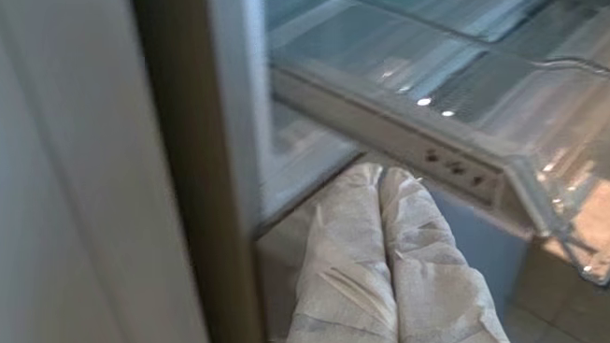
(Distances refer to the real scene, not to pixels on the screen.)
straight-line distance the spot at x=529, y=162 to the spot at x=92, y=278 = 29 cm.
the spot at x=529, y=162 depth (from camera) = 37 cm.
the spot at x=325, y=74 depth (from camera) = 47 cm.
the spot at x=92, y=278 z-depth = 40 cm.
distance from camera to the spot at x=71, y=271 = 38 cm.
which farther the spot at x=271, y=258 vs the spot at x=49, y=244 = The spot at x=271, y=258.
